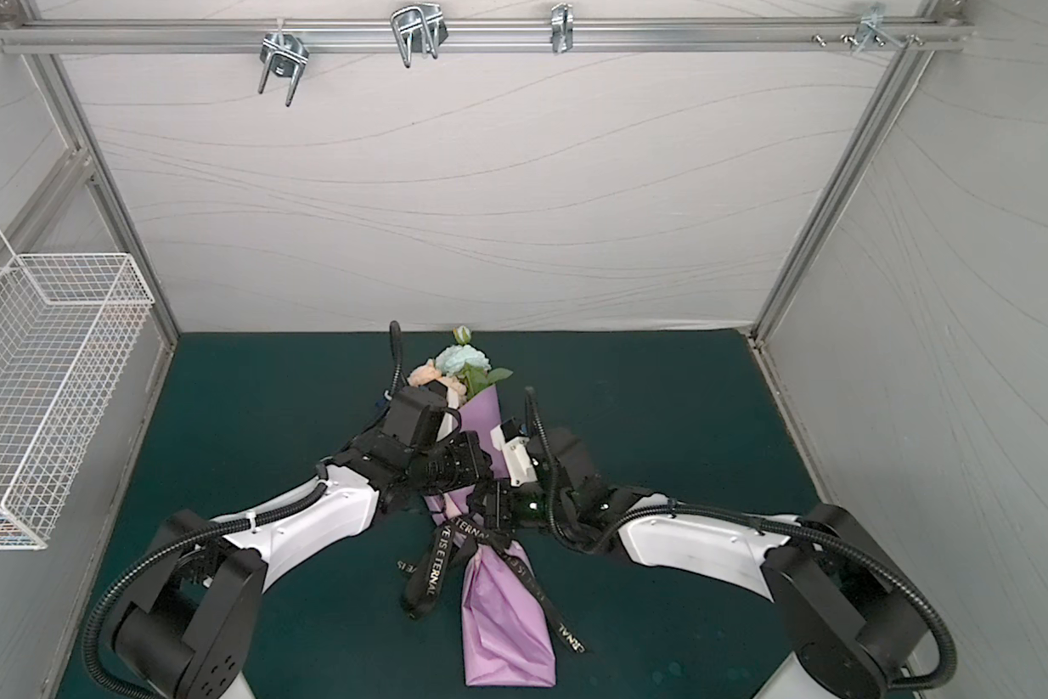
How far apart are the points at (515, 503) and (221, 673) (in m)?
0.425
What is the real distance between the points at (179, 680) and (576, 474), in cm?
44.2
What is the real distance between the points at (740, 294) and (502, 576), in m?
0.754
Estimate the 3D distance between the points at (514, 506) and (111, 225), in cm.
80.9
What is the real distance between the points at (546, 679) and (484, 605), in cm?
12.2
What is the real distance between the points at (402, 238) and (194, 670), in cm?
80.8
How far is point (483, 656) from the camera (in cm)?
81.1
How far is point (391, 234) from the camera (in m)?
1.094
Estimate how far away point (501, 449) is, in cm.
83.8
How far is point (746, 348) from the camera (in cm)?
123.7
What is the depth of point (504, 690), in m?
0.811
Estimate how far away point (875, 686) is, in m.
0.454
